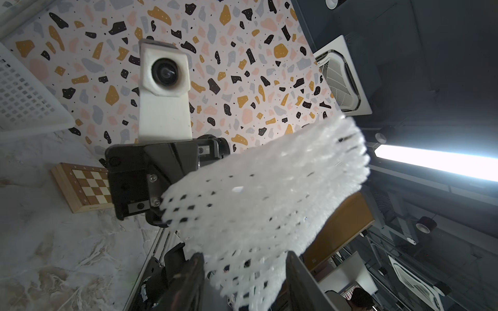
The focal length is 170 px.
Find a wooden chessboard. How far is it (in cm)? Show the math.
Position in the image: (83, 182)
Endpoints: (78, 164), (86, 211)
Apparent size = √((86 - 78)² + (211 - 164)²) = 48 px
True size ≈ 12.6 cm
Depth = focal length × true size / apparent size = 170 × 12.6 / 48 = 44.6 cm
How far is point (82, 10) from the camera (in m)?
0.550
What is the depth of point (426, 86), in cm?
191.1
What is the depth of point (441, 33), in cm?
162.8
